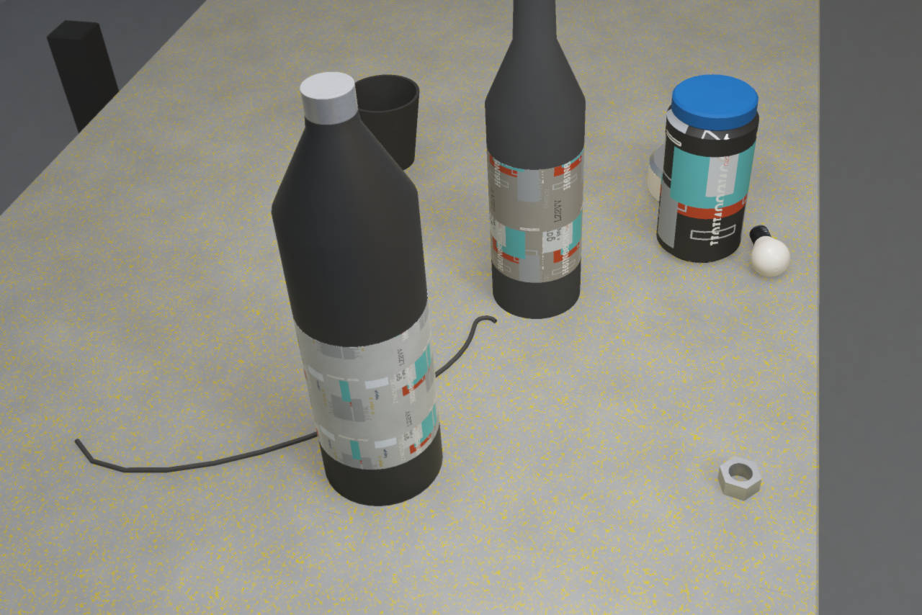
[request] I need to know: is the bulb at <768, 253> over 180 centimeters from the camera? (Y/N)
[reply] N
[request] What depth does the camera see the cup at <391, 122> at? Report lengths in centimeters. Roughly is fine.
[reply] 102 centimeters
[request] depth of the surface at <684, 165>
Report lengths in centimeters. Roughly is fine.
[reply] 88 centimeters
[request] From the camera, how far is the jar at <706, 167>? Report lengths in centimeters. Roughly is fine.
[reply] 87 centimeters
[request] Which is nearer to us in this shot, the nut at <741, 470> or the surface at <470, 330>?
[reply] the nut at <741, 470>
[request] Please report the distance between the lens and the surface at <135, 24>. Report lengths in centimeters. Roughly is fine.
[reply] 350 centimeters
